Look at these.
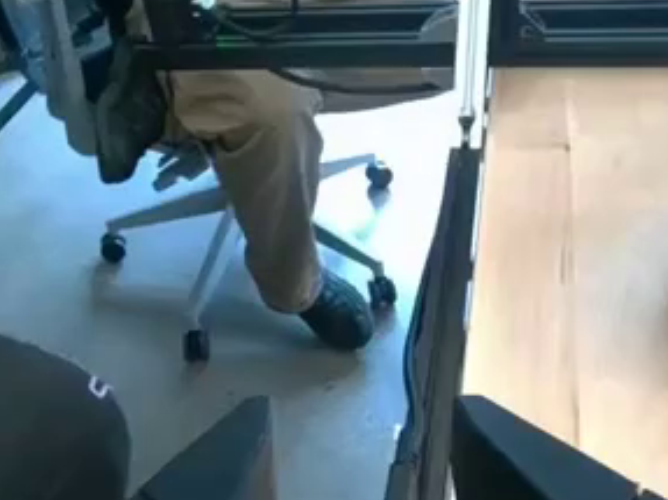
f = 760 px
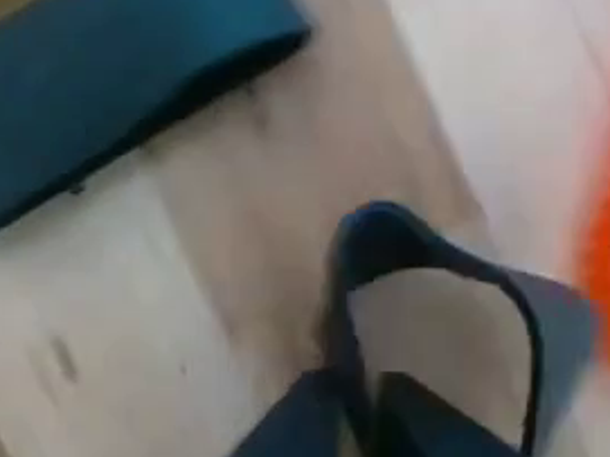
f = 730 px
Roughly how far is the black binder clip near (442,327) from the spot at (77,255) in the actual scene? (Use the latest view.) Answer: About 51 millimetres apart.
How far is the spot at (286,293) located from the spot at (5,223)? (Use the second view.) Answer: Just about 39 millimetres.
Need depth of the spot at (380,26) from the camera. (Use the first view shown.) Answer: About 601 millimetres from the camera.
